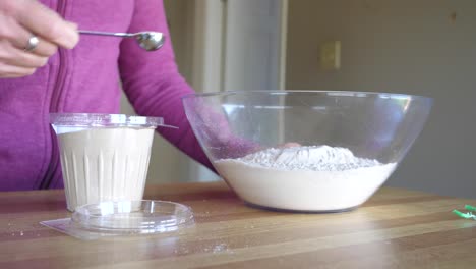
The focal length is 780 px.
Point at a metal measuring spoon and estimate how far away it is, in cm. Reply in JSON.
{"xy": [139, 38], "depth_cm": 83.6}
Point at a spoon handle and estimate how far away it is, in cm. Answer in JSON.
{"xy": [106, 34], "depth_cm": 73.0}
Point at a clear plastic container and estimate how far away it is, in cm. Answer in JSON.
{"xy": [104, 155], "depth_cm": 71.9}
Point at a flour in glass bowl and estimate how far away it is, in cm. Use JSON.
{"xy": [305, 178], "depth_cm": 73.2}
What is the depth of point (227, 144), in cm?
78.5
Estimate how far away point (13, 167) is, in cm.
89.8
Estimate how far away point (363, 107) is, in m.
0.749
